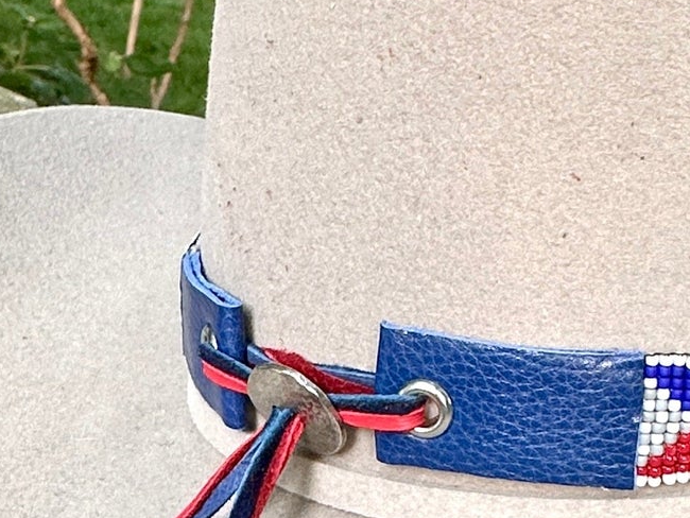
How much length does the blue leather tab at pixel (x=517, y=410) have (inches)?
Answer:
2.1in
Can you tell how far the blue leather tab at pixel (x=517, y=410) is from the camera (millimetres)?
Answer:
312mm
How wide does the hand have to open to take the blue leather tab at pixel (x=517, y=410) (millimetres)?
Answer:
27mm
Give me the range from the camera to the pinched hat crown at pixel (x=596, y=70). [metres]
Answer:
0.306m
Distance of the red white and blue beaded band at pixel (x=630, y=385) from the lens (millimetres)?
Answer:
310mm
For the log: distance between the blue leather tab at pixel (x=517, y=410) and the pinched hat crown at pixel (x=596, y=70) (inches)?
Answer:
2.7in
